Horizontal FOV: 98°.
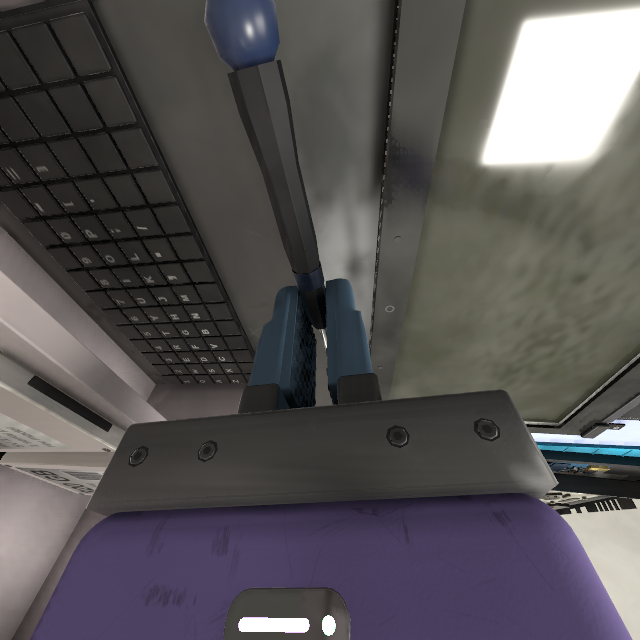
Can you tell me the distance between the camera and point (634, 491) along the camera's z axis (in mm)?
342

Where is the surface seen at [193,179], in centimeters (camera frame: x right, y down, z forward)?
(-7.0, -7.7, 15.3)

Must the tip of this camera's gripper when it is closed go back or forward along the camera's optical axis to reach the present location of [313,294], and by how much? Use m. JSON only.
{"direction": "back", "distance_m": 0.020}

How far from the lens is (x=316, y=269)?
0.10 meters

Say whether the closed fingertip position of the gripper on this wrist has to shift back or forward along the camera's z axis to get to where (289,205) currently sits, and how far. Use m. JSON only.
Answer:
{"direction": "back", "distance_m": 0.045}

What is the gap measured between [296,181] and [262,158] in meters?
0.01

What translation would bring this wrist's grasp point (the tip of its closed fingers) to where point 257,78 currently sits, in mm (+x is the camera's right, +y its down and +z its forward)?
(-15, -54, -67)

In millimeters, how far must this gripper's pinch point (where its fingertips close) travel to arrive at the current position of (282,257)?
70

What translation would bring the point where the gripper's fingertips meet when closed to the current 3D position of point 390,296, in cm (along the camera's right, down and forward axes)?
(4.6, -1.3, 5.3)

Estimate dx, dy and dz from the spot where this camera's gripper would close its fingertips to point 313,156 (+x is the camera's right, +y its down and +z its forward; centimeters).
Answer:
(-0.4, -8.0, 0.9)

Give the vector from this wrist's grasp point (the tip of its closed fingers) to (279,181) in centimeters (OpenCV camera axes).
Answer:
(-1.2, -3.8, -5.0)

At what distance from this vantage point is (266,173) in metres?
0.08

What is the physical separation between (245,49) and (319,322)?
88mm

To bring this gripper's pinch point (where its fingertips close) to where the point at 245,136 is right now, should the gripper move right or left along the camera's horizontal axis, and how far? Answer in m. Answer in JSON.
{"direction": "left", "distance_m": 0.037}

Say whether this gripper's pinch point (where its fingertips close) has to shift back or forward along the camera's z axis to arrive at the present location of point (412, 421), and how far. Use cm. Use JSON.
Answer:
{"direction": "back", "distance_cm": 7.1}

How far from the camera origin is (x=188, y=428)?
0.07 meters

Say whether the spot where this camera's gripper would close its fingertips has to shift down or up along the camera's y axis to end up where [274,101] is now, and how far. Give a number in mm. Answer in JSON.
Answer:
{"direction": "up", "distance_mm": 51}

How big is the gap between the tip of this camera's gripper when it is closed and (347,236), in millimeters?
64

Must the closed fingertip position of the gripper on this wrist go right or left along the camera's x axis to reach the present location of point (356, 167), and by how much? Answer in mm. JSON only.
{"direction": "right", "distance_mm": 18}
